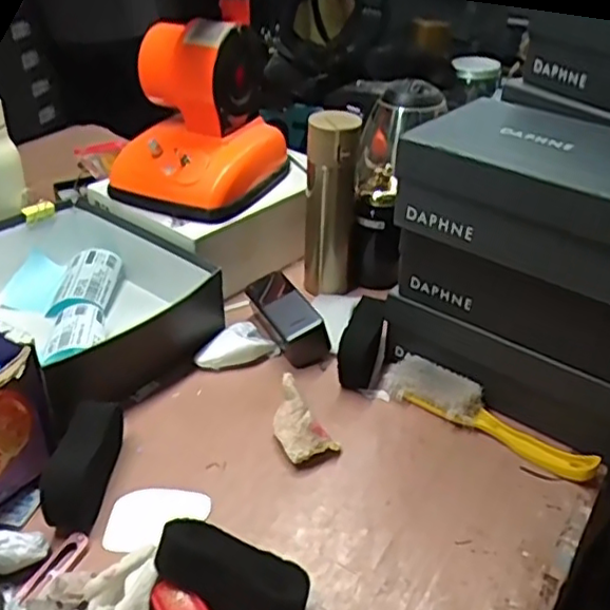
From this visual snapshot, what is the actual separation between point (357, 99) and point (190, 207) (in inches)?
12.29

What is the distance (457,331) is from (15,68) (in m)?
1.890

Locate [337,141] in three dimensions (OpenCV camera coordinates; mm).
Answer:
(37, -186, 801)

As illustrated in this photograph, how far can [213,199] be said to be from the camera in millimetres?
847

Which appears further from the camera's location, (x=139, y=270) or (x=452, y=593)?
(x=139, y=270)

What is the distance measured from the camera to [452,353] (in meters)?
0.737

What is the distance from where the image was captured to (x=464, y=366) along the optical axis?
73.9 cm

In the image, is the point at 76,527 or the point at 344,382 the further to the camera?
the point at 344,382

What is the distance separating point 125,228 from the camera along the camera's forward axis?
916 millimetres

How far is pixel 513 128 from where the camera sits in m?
0.668

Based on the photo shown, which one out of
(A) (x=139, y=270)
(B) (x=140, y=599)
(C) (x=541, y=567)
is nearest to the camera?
(B) (x=140, y=599)

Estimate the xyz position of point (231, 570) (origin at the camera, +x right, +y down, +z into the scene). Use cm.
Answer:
(-5.5, 20.0, 52.3)

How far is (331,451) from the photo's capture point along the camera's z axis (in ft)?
2.271

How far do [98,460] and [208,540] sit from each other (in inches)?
5.66

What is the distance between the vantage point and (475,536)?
2.029ft

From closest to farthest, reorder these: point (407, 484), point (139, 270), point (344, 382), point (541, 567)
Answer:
point (541, 567)
point (407, 484)
point (344, 382)
point (139, 270)

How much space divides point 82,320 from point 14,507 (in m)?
0.229

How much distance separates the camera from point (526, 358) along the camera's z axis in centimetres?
70.0

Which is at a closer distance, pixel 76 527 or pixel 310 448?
pixel 76 527

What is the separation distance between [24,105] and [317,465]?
75.68 inches

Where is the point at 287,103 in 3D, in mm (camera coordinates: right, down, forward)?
(-28, -318, 1111)

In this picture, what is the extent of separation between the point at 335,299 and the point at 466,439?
0.842 ft

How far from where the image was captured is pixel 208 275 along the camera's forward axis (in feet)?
2.684
